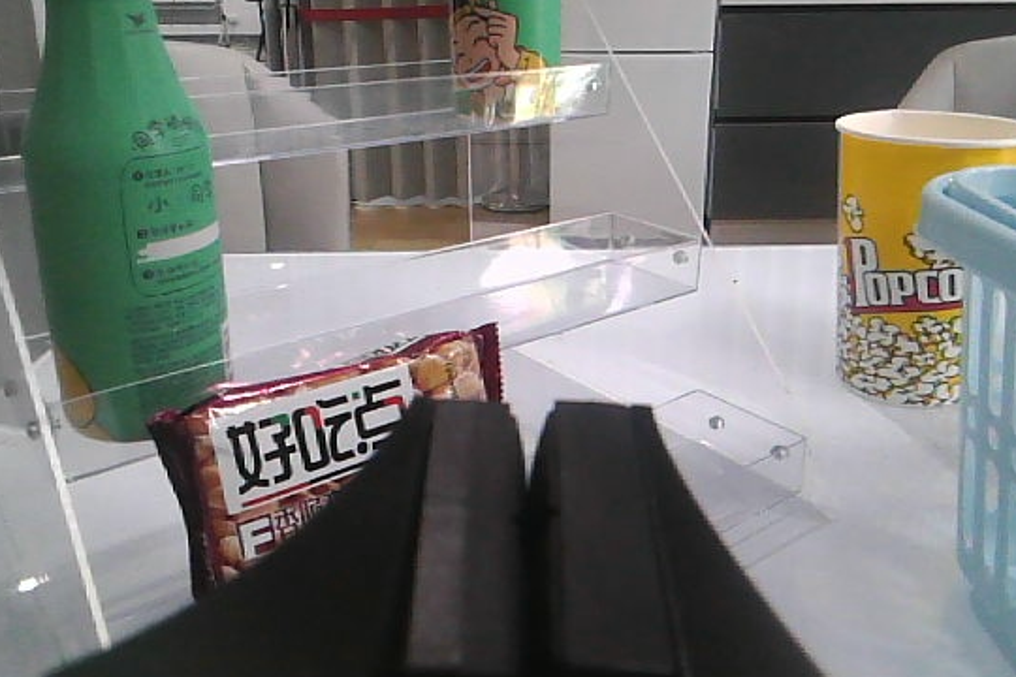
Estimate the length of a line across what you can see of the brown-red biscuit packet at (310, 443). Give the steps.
Actual size ≈ 13.6 cm
Edges: (181, 504), (500, 355)
Apparent size = √((500 − 181)² + (504 − 355)²) = 352 px
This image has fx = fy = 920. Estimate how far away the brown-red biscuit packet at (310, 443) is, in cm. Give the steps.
Distance from the camera = focal length × actual size / apparent size = 920 × 13.6 / 352 = 35.5 cm
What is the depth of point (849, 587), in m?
0.423
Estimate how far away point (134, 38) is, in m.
0.328
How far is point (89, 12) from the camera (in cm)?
31.9
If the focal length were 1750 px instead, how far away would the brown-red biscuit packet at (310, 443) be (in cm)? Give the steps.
Distance from the camera = focal length × actual size / apparent size = 1750 × 13.6 / 352 = 67.6 cm
